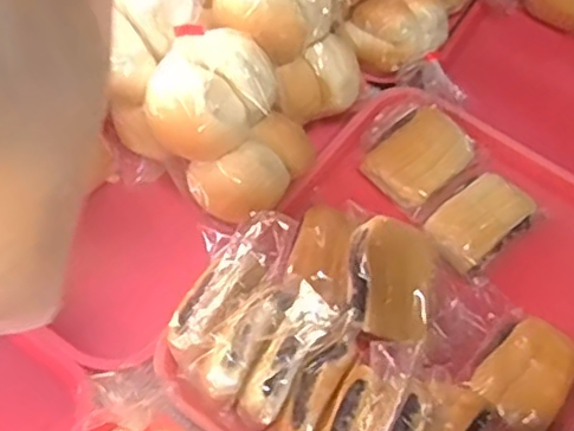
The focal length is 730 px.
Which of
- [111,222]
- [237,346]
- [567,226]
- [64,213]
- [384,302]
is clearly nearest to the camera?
[64,213]

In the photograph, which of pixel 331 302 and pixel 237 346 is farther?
pixel 331 302

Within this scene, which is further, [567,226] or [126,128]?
[567,226]

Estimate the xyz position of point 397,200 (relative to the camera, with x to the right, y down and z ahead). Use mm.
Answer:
(102, -12, 700)

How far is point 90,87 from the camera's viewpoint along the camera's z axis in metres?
0.291

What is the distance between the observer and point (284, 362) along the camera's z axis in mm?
525

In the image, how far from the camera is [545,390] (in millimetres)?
589

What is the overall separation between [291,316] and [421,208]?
9.04 inches

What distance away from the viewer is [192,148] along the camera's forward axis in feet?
1.989

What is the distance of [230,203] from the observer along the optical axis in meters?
0.633

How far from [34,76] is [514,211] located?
1.747 ft

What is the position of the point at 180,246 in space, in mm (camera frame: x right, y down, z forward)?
(-97, 29, 658)

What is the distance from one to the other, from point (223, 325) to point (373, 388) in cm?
11.9

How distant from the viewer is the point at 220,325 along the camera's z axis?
536 millimetres

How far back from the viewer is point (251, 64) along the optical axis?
1.963 feet

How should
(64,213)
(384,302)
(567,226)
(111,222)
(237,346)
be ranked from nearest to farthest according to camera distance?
1. (64,213)
2. (237,346)
3. (384,302)
4. (111,222)
5. (567,226)

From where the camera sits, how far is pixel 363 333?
590mm

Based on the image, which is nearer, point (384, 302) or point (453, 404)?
point (453, 404)

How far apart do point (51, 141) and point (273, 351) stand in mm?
298

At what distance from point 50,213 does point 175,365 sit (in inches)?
12.82

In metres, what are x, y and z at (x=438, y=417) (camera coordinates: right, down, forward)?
(0.109, 0.146, 0.529)

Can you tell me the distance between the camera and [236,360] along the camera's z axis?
528mm

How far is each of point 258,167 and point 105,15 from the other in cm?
32.3
